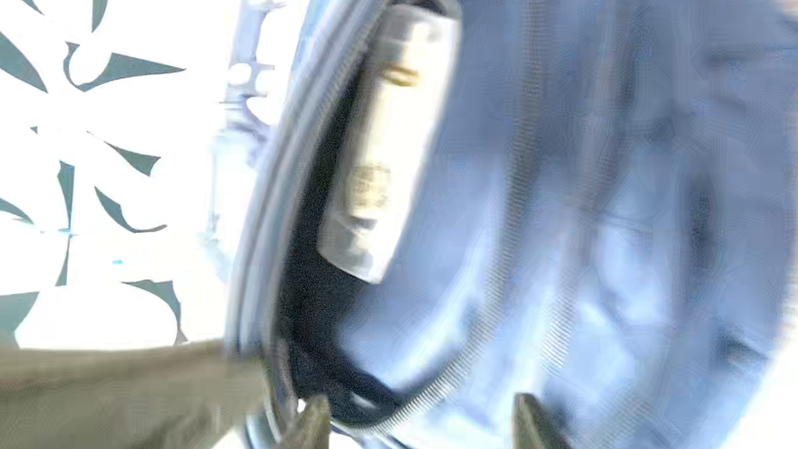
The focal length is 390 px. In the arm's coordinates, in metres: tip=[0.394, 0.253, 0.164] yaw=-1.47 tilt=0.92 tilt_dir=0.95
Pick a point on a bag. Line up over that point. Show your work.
Bag: at (589, 272)
Going straight down, the gripper lands at: (622, 312)
Offset right in the picture ≈ 0.013 m, after correcting for the viewing angle (in raw pixels, the point is left of the landing spot)
Offset up in the picture ≈ 0.025 m
Picture right, in the arm's axes = (cos(yaw), sin(yaw)) = (cos(-1.47), sin(-1.47)) = (0.101, -0.995)
Picture up, in the arm's axes = (-sin(yaw), cos(yaw)) = (0.995, 0.101)
Move = offset right * picture right + offset up * picture up = 0.013 * (0.101, -0.995) + 0.025 * (0.995, 0.101) = (0.026, -0.010) m
Target = tip + move = (0.394, 0.253) + (0.026, -0.010) = (0.420, 0.243) m
Length of the move = sqrt(0.026^2 + (-0.010)^2) = 0.028 m
Already lined up (within 0.02 m)? 0.028 >= 0.02, so no
